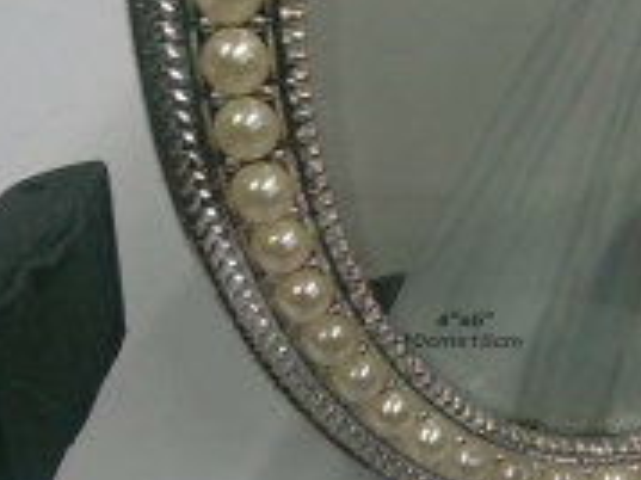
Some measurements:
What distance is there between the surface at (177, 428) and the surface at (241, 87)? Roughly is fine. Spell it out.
Eight centimetres
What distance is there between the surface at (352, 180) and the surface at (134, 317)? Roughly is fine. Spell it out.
Eight centimetres
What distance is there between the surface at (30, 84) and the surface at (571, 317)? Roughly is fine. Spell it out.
Fifteen centimetres
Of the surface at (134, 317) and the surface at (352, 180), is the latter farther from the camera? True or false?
False
